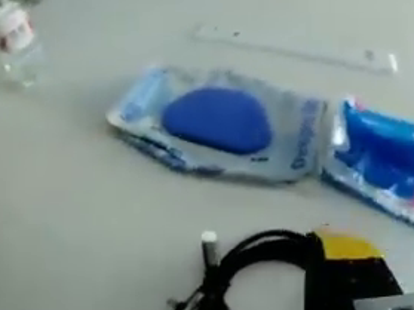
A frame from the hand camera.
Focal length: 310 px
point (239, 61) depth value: 389 mm
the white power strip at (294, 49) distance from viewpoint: 398 mm
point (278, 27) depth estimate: 438 mm
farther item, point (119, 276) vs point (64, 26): Point (64, 26)
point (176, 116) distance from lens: 311 mm
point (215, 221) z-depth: 251 mm
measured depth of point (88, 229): 248 mm
